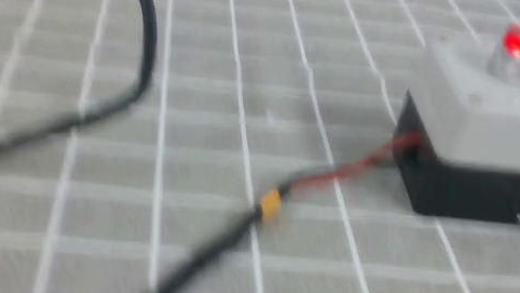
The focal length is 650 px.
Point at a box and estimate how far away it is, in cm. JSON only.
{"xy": [464, 104], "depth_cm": 30.0}
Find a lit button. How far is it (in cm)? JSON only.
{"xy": [514, 42], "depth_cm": 30.8}
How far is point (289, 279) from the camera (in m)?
0.301
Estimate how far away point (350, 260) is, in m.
0.314
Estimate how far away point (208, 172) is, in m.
0.355
